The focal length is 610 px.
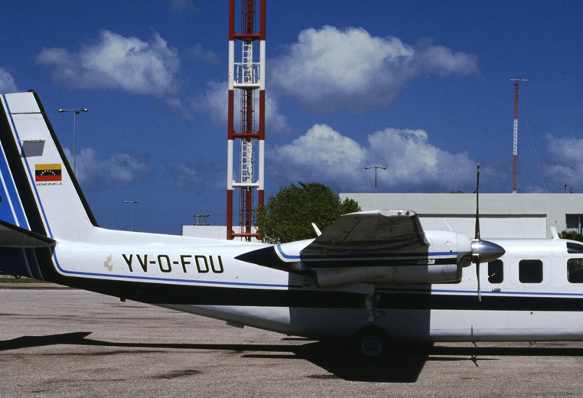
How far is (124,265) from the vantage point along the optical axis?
1313cm

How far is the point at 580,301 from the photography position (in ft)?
38.9

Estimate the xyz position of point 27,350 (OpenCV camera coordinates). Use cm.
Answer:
(-572, 330, 1353)

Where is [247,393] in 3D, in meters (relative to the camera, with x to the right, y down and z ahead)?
(-0.65, 2.90, 9.01)

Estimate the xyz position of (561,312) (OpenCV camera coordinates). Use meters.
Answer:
(5.43, 2.28, 11.86)

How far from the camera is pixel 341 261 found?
1172 centimetres

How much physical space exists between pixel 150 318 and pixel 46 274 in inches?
345

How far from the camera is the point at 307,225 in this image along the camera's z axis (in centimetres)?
5063

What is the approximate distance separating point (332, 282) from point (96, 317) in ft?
42.0

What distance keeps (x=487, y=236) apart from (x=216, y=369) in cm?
4743

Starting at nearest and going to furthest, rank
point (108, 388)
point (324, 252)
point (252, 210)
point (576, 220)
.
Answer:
point (108, 388) < point (324, 252) < point (252, 210) < point (576, 220)

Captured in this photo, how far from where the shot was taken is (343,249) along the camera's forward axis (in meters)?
11.5

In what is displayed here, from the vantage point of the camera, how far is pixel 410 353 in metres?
13.2

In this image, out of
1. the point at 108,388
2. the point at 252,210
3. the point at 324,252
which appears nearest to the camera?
the point at 108,388

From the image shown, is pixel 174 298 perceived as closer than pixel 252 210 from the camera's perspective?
Yes

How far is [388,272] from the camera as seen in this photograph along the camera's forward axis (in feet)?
38.5

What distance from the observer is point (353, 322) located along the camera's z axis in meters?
12.2

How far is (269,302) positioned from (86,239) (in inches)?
175

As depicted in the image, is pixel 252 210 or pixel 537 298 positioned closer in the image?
pixel 537 298

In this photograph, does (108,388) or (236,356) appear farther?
(236,356)

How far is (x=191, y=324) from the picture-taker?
2001 cm

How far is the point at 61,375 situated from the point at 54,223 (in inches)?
172

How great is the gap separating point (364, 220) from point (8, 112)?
9024mm
